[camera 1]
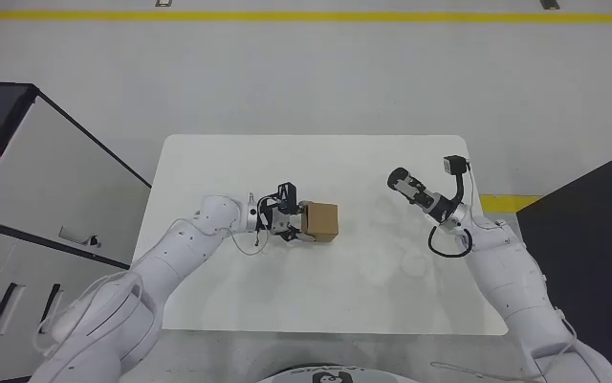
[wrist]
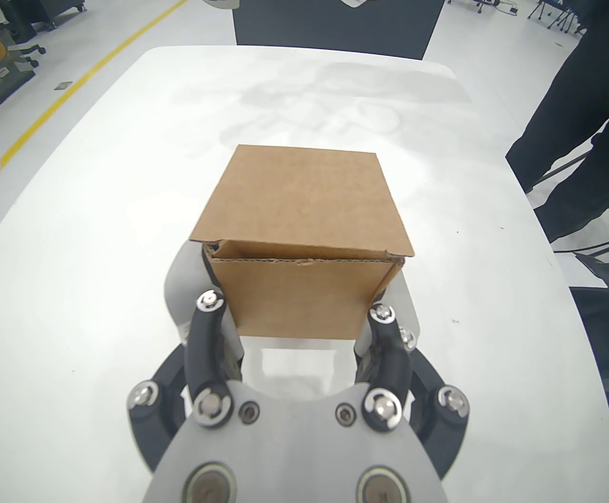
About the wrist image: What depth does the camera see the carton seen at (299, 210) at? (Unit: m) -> ~0.099 meters.
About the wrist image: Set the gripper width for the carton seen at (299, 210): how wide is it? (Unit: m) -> ~0.086 meters.
